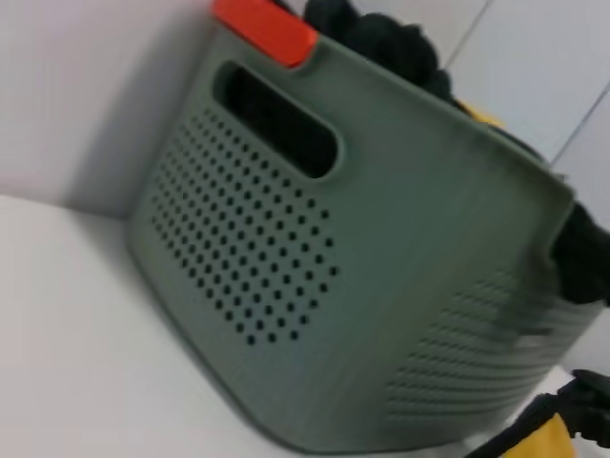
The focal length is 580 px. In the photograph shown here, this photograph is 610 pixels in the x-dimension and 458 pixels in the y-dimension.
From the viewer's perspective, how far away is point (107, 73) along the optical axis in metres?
0.49

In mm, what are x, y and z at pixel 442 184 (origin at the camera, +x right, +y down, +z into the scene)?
(85, -28, 342)

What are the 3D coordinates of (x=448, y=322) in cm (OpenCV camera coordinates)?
(9.7, 5.9, 37.9)

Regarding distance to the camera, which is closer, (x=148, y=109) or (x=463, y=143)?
(x=463, y=143)

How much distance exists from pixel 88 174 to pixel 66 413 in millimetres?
263

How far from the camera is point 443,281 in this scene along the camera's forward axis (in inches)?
14.03

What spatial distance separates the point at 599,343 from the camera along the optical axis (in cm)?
91.8

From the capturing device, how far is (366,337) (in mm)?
363

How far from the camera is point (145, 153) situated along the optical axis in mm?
548

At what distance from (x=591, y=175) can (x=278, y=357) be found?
26.71 inches

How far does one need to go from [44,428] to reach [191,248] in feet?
0.62

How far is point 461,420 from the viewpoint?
0.49m

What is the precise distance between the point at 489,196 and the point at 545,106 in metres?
0.54

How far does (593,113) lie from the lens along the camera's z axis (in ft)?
2.79

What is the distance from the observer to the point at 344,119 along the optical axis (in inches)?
15.13

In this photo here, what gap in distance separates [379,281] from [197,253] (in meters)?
0.16

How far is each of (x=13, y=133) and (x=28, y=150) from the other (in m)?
0.02

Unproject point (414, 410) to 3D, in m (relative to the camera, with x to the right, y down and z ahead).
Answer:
(0.083, 0.130, 0.423)

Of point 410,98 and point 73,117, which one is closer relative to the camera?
point 410,98

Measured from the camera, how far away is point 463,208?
0.34 metres
